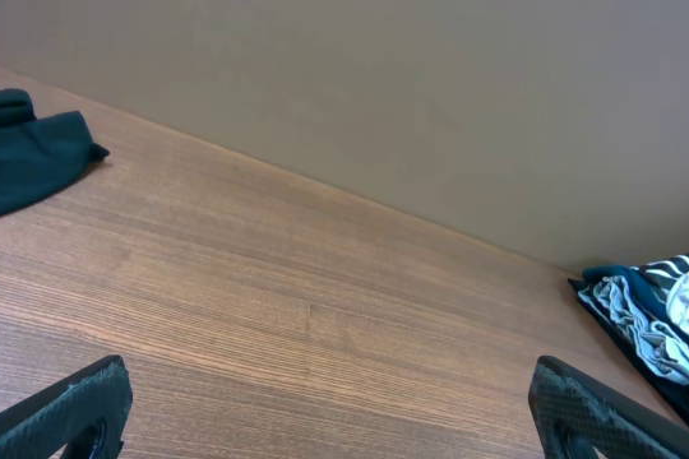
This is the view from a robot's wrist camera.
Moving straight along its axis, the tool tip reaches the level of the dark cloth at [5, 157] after 0.286 meters.
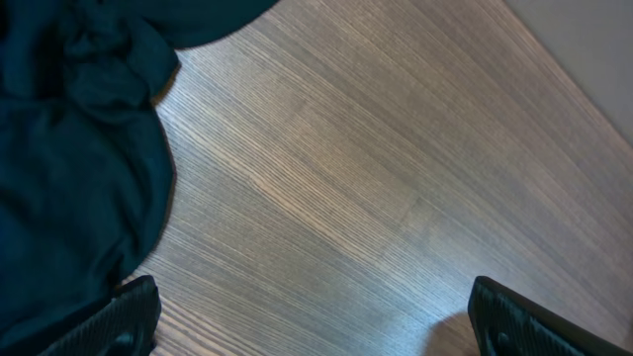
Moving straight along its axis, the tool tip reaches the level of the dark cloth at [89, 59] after 0.189 meters.
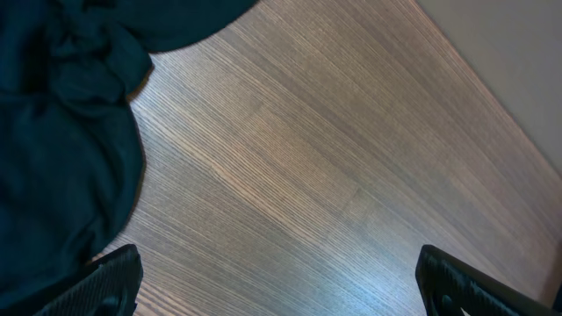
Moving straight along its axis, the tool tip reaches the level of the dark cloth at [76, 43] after 0.191 meters.
